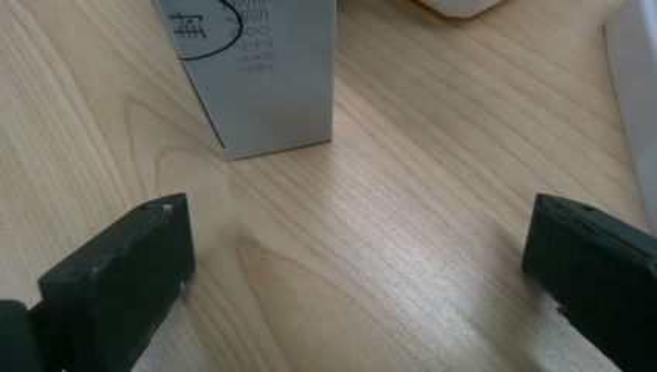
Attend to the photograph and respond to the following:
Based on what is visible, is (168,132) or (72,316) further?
(168,132)

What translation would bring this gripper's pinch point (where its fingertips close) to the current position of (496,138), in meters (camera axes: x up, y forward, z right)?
(0.023, 0.004, 0.050)

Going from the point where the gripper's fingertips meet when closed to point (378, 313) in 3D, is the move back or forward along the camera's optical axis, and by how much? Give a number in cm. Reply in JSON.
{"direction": "back", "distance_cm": 2.0}

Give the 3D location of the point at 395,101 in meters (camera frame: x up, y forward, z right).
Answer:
(0.031, 0.124, 0.025)

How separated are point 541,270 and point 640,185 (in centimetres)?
6.1

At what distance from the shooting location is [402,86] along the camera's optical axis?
12.7 cm

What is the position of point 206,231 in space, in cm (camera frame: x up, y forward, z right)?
(-1.4, 10.3, -3.7)

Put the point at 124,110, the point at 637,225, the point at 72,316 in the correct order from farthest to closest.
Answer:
the point at 124,110 > the point at 637,225 > the point at 72,316

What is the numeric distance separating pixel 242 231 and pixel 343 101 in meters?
0.059

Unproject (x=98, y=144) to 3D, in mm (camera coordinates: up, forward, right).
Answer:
(14, 117, -80)

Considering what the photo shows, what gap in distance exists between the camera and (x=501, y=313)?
0.092 metres

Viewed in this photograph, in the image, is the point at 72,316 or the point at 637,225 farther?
the point at 637,225

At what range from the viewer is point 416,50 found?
135 mm

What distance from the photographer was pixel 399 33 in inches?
5.50

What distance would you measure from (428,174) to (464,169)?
0.48 inches

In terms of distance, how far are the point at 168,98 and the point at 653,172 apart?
165 mm

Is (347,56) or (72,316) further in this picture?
(347,56)

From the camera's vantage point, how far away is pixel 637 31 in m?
0.122

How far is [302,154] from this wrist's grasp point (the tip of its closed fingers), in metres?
0.024

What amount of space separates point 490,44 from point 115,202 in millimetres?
151

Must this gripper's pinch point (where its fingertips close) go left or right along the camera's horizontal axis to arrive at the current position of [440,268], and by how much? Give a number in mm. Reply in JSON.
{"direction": "right", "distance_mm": 24}

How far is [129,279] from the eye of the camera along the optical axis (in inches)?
2.39

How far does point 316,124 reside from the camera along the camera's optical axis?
10.7 centimetres

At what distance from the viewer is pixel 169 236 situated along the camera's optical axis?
73mm

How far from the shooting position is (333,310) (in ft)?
0.303

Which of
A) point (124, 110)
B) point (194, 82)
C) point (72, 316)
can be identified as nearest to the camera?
point (72, 316)

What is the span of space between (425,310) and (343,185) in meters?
0.044
